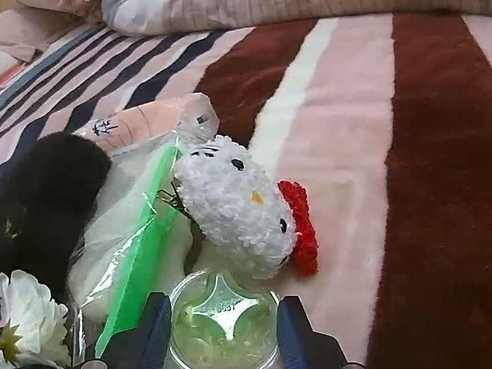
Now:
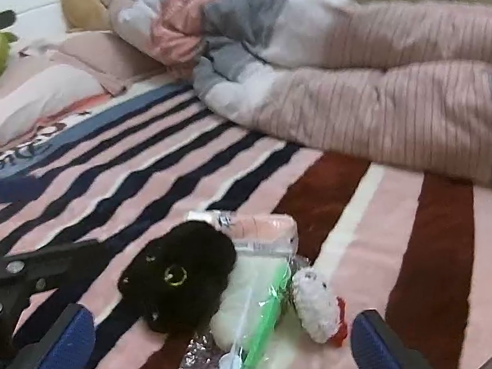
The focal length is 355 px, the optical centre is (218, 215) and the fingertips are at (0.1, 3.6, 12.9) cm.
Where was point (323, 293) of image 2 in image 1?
[237, 181]
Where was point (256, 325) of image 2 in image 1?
[121, 267]
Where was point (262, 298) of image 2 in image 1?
[135, 217]
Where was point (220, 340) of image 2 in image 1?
[74, 302]
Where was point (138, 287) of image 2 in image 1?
out of view
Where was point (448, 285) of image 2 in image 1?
[478, 127]
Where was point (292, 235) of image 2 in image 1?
[201, 113]
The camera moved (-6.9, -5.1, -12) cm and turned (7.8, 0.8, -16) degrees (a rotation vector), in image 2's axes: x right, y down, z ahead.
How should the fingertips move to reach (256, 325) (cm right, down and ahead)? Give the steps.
Match in image 1: (121, 267)
Lens distortion: small
Corrected for the turn = (121, 267) rotated by (-7.8, -0.8, 16) degrees = (96, 287)
Parallax in x = 96 - 256 = -160 px
Pixels from centre = 96 - 218 = -122 px
Depth = (focal length * move right - pixels from centre * move ahead) / parallax = (355 * (-6.9) - (-122) * (-12)) / (-160) = (-2449.5 - 1464) / (-160) = -3913.5 / (-160) = 24.5 cm
Right of the camera ≈ 2.7 cm
Down from the camera ≈ 7.9 cm
Offset = (right, down, depth) - fingertips = (2.7, 7.9, 24.5) - (0.1, 3.6, 12.9) = (2.6, 4.3, 11.6) cm
Between the fingers? no
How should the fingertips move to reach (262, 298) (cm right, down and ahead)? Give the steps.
Match in image 1: (135, 217)
Lens distortion: small
Corrected for the turn = (135, 217) rotated by (-7.8, -0.8, 16) degrees = (125, 241)
Parallax in x = 125 - 262 = -137 px
Pixels from centre = 125 - 218 = -93 px
Depth = (focal length * move right - pixels from centre * move ahead) / parallax = (355 * (-6.9) - (-93) * (-12)) / (-137) = (-2449.5 - 1116) / (-137) = -3565.5 / (-137) = 26.0 cm
Right of the camera = (x - centre x) * depth / focal length = (262 - 218) * 26.0 / 355 = 3.2 cm
Down from the camera = (y - centre y) * depth / focal length = (298 - 215) * 26.0 / 355 = 6.1 cm
Offset = (right, down, depth) - fingertips = (3.2, 6.1, 26.0) - (0.1, 3.6, 12.9) = (3.1, 2.5, 13.1) cm
Between the fingers? no
